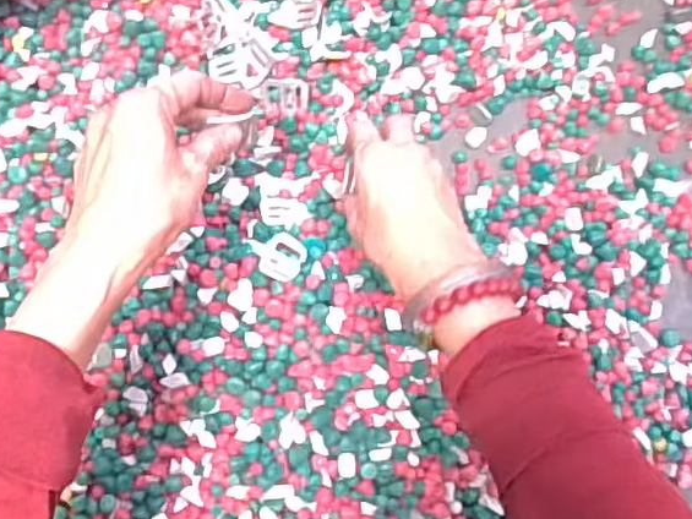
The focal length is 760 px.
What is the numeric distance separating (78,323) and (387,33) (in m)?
0.301

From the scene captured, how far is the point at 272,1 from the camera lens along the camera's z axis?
0.505 m

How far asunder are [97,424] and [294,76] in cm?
26.4

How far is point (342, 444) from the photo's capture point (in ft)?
1.600

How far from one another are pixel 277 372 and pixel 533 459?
0.628 ft

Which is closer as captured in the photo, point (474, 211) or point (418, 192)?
point (418, 192)

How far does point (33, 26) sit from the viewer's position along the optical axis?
47.9 centimetres

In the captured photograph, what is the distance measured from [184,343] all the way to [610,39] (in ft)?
1.199

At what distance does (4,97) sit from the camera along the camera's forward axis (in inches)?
18.50

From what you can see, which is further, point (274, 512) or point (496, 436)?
point (274, 512)

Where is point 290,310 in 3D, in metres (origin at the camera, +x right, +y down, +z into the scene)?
(-0.035, 0.032, 0.483)

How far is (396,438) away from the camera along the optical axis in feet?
1.619

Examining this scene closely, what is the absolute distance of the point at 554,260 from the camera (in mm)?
518

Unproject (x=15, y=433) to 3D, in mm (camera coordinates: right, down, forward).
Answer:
(-125, 66, 283)

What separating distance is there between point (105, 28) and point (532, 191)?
31.5cm

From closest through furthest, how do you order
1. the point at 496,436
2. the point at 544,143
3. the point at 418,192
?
the point at 496,436 < the point at 418,192 < the point at 544,143

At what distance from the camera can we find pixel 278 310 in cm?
48.3

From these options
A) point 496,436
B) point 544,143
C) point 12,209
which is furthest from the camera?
point 544,143

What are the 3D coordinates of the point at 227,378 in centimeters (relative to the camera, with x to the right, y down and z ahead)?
(-7.6, 7.6, 48.3)

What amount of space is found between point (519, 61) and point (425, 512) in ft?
1.026

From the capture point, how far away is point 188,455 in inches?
19.12

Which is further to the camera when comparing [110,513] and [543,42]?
[543,42]

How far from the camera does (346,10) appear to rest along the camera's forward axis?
1.625 feet
